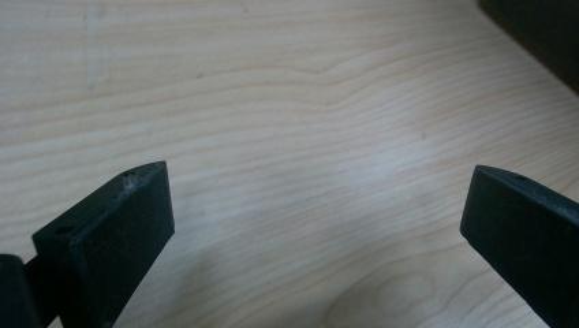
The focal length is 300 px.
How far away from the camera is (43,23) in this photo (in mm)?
178

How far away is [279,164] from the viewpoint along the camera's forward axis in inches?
5.44

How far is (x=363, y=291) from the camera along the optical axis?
0.365 ft

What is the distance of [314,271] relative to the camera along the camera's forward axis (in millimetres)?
114

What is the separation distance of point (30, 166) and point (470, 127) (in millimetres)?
213

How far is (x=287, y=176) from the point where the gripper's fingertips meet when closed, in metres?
0.024

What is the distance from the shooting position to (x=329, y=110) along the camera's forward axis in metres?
0.158

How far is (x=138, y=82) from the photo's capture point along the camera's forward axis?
0.520ft

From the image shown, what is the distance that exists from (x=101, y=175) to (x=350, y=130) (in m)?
0.117

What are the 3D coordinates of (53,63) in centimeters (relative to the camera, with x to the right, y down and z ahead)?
(-12.9, -5.5, 16.1)

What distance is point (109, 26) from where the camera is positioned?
0.595ft

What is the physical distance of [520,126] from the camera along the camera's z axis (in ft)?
0.531

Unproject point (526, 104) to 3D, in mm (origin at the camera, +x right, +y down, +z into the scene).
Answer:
(139, -35, 172)

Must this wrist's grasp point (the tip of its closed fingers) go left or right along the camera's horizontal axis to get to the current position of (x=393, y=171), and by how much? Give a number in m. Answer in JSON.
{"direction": "right", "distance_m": 0.040}

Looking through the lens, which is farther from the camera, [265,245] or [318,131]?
[318,131]

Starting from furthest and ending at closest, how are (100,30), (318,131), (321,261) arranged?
(100,30), (318,131), (321,261)

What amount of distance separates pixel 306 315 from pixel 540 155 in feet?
0.473

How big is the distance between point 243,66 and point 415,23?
12.9 cm

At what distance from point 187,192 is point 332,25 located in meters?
0.147

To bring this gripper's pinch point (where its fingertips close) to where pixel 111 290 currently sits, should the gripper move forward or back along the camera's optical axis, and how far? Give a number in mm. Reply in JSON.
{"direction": "back", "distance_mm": 51}

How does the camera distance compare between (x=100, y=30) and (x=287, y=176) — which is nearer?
(x=287, y=176)

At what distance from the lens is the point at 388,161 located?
0.470 feet

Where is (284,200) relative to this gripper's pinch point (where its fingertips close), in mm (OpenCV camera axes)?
(-12, 8, 15)

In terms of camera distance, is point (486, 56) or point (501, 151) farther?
point (486, 56)

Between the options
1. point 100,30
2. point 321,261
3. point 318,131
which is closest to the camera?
point 321,261

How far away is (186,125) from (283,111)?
0.161 ft

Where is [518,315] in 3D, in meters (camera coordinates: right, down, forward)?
(0.085, 0.056, 0.110)
